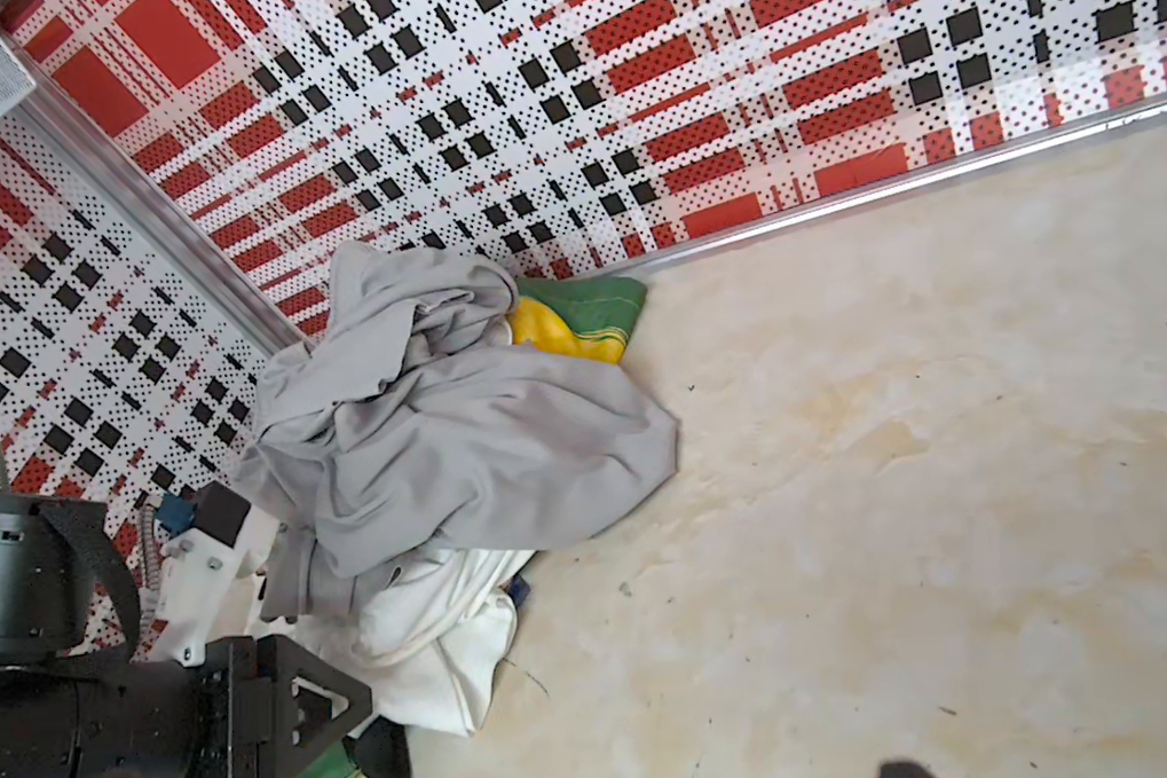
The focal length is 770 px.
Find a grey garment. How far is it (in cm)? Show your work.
Location: (464, 440)
Edges: (327, 568), (518, 346)
Apparent size = √((518 - 327)² + (568 - 346)²) = 293 px
True size ≈ 18.1 cm
Depth = focal length · true size / apparent size = 770 · 18.1 / 293 = 47.6 cm
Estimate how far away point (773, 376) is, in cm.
50.3
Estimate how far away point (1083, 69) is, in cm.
51.3
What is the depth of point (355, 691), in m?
0.434
